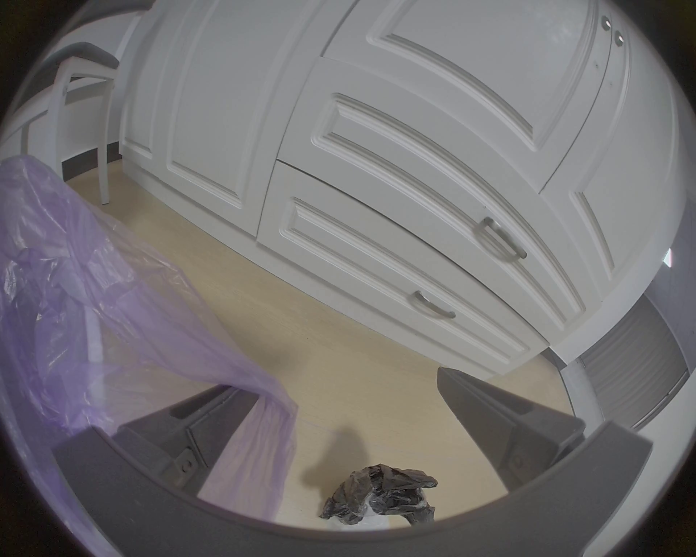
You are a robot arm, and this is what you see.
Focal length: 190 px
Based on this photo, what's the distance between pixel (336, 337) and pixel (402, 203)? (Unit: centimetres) Approximately 30.6 cm.
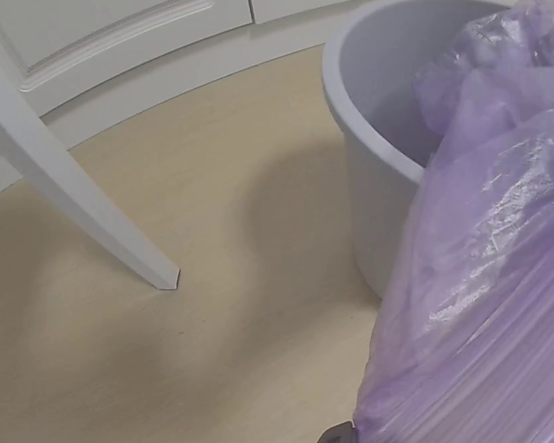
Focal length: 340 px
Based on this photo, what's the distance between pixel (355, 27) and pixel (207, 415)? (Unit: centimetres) Approximately 36.3 cm.
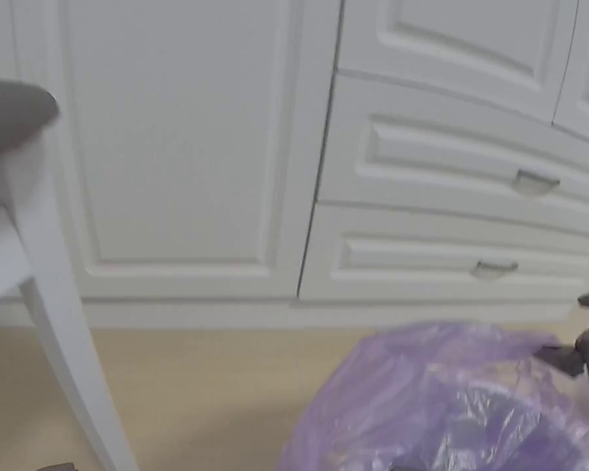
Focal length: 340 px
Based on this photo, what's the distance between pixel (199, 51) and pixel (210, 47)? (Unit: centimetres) Approximately 1.4 cm.
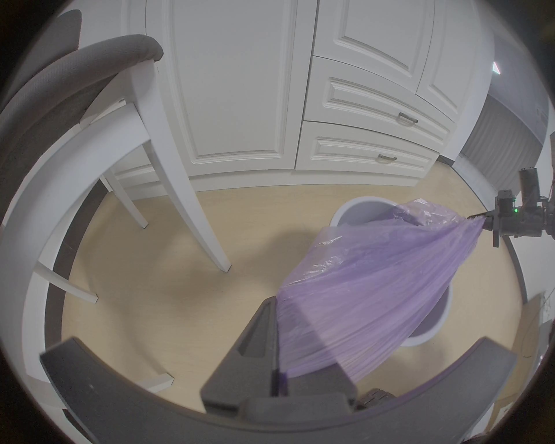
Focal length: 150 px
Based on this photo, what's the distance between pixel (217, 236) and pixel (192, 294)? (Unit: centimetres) Approximately 18.4 cm.
